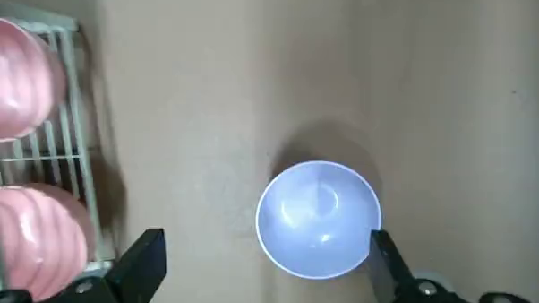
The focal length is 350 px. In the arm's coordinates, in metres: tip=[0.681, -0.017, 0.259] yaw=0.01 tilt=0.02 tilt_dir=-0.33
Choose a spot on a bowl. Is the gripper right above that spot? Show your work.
Bowl: pixel (319, 212)
Where the gripper would land: (281, 136)
Error right in the picture: about 0.045 m
Error up in the picture: about -0.088 m
Picture right, in the arm's axes = (cos(yaw), sin(yaw)) = (cos(0.01), sin(0.01)) = (1.000, 0.010)
Picture up, in the arm's axes = (-sin(yaw), cos(yaw)) = (-0.010, 1.000)
Move = error right * picture right + error up * picture up = 0.045 * (1.000, 0.010) + (-0.088) * (-0.010, 1.000) = (0.046, -0.088) m
Target = tip + move = (0.681, -0.017) + (0.046, -0.088) = (0.727, -0.105) m
Length of the move = sqrt(0.046^2 + (-0.088)^2) = 0.099 m
Lined up (within 0.02 m)? 0.099 >= 0.02, so no
